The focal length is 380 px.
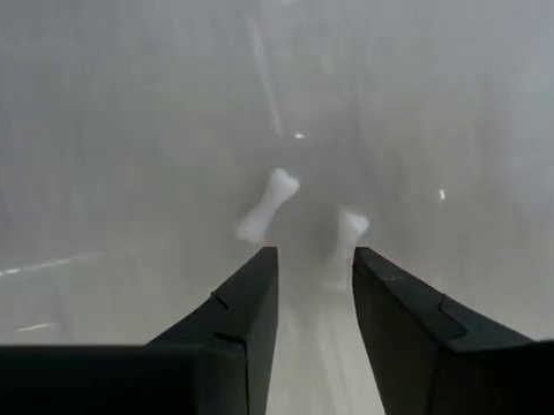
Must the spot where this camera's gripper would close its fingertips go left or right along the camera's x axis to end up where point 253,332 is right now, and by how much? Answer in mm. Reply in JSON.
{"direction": "left", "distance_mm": 18}

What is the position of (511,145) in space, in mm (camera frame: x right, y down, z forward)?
(68, -18, 106)

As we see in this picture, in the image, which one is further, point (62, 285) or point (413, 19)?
point (62, 285)

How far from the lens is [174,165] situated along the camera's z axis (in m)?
0.122

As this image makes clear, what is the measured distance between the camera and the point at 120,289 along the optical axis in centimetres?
13.1

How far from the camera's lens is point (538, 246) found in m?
0.109

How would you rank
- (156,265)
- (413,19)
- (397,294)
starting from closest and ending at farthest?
(397,294)
(413,19)
(156,265)

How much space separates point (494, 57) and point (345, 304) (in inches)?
3.36

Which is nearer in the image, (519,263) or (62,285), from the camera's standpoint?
(519,263)

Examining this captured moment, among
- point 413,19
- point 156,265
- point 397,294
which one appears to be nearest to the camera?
point 397,294

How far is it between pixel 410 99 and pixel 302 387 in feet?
0.324

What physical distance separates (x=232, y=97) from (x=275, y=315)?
0.066 metres

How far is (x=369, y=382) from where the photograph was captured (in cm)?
12.2

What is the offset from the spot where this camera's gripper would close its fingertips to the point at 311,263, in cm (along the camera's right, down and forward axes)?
(-0.3, -0.1, 1.1)

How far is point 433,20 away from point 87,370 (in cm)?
11.6

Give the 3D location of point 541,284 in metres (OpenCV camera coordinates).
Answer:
(0.080, 0.023, 0.110)

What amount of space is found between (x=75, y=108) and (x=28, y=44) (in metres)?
0.026

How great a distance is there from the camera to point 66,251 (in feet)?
0.435

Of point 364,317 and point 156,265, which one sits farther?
point 156,265

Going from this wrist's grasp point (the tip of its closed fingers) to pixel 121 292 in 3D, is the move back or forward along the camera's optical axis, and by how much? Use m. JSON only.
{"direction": "forward", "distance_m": 0.023}

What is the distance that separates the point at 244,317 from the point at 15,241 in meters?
0.111

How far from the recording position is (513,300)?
0.112m

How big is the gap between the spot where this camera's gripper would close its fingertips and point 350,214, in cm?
2.0

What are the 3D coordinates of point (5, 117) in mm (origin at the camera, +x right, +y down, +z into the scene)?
(-92, -31, 130)

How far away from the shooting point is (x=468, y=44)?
0.342 feet

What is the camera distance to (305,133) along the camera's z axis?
0.376 ft

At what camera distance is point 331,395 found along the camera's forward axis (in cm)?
12.5
